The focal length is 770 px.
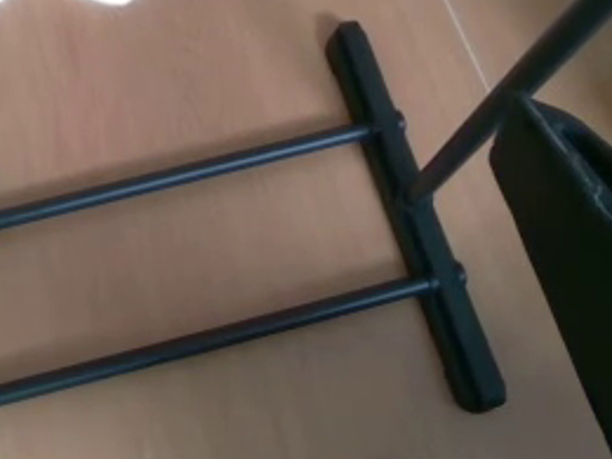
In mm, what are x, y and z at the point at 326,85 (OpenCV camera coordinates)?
(19, -156, 836)

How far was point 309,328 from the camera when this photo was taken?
754mm

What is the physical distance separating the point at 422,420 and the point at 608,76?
43.1 centimetres

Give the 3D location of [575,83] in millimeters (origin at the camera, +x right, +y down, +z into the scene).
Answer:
(284, -161, 886)

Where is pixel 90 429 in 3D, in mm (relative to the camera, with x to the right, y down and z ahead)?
(-196, 182, 693)

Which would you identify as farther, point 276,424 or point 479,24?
point 479,24

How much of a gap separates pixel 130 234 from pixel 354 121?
0.854ft

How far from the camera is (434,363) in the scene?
76.5cm

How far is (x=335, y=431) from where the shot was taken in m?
0.731

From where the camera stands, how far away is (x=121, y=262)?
0.743 meters

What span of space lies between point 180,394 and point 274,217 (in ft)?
0.643

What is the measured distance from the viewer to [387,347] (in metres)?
0.762

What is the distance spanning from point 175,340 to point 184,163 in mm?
183

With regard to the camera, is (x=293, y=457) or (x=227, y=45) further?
(x=227, y=45)

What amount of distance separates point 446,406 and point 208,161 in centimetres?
31.9

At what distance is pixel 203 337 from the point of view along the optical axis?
28.43 inches

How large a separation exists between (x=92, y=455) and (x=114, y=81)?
1.248 ft

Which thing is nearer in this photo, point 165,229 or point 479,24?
point 165,229

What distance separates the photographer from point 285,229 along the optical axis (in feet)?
2.563

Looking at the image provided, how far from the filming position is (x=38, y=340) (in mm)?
706

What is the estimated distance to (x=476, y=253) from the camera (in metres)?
0.807
